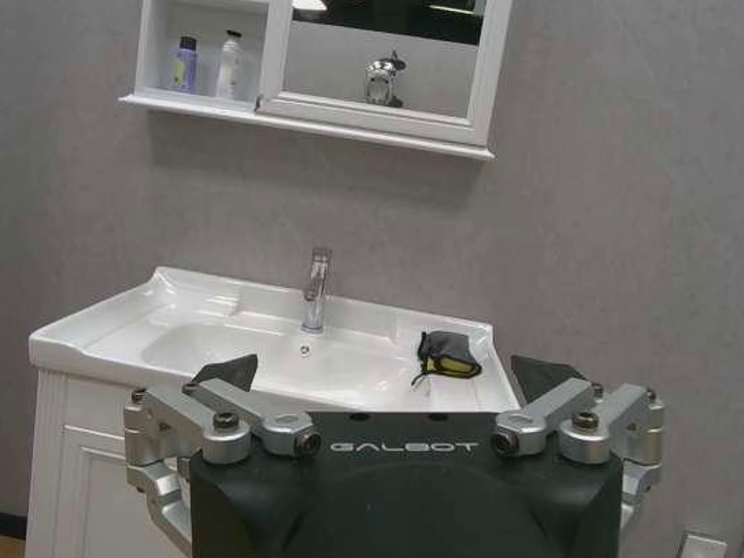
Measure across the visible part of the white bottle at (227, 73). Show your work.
Physical size ≈ 13.4 cm
Opposite edges: (225, 98), (233, 31)
Size in pixels = √((233 − 225)² + (98 − 31)²) = 67 px
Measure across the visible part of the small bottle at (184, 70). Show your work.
Physical size ≈ 11.2 cm
Opposite edges: (183, 91), (187, 36)
Size in pixels = √((187 − 183)² + (91 − 36)²) = 55 px
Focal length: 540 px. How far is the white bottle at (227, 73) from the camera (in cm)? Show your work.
Distance from the camera = focal length × physical size / size in pixels = 540 × 13.4 / 67 = 108.0 cm
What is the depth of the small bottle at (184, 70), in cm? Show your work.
Distance from the camera = focal length × physical size / size in pixels = 540 × 11.2 / 55 = 110.0 cm
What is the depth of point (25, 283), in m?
1.26
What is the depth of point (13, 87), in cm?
119.8
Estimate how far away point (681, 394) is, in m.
1.12
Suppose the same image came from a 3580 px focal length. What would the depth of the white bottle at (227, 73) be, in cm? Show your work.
Distance from the camera = focal length × physical size / size in pixels = 3580 × 13.4 / 67 = 716.0 cm
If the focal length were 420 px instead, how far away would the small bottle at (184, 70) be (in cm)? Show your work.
Distance from the camera = focal length × physical size / size in pixels = 420 × 11.2 / 55 = 85.5 cm
